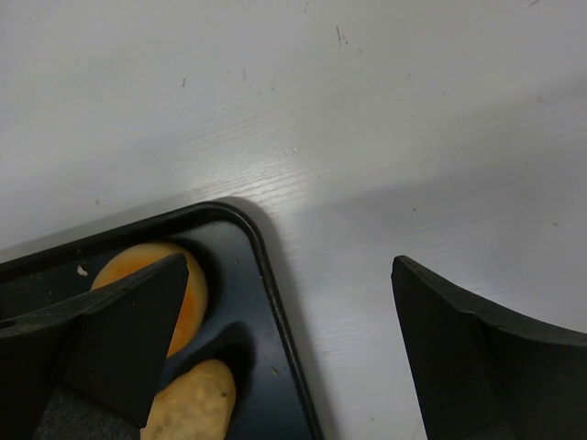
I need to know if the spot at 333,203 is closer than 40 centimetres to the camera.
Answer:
yep
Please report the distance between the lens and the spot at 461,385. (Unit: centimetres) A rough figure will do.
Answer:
approx. 8 centimetres
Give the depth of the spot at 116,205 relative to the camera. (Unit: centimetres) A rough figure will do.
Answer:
approx. 28 centimetres
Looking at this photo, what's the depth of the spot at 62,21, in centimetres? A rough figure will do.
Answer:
approx. 27 centimetres
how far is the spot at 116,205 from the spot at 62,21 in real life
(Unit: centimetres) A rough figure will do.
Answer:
approx. 14 centimetres
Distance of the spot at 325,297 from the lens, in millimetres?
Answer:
approx. 266 millimetres
